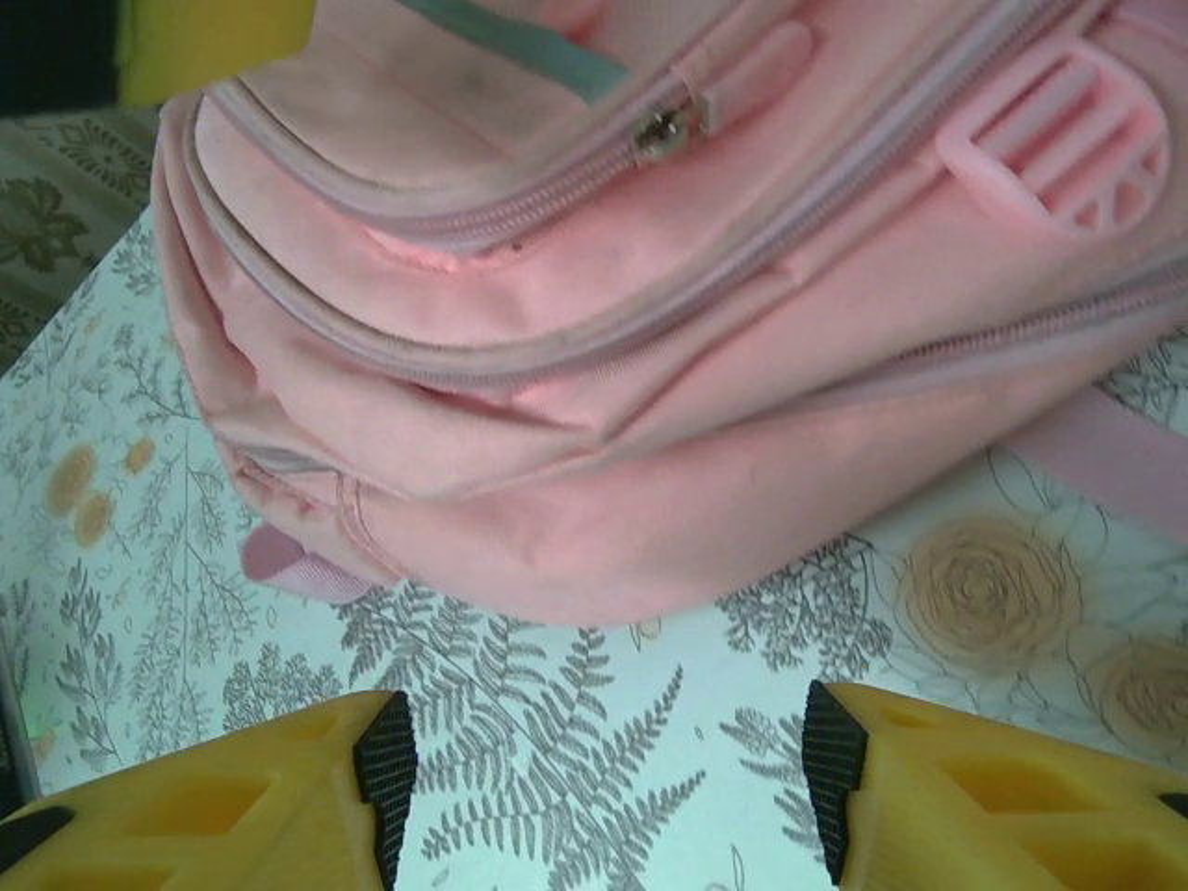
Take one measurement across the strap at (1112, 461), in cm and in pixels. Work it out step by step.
Physical span ≈ 2.5 cm
Opposite edges: (1093, 498), (1138, 415)
Span in the image = sqrt((1138 - 1093)^2 + (498 - 415)^2) = 94 px
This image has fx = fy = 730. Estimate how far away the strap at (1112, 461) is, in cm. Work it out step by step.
Depth = focal length * physical span / span in the image = 730 * 2.5 / 94 = 19.4 cm
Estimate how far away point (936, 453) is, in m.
0.171
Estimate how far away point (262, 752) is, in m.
0.073
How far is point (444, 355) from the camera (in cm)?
16.2
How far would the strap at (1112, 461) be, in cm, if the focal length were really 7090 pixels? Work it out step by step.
Depth = focal length * physical span / span in the image = 7090 * 2.5 / 94 = 188.6 cm
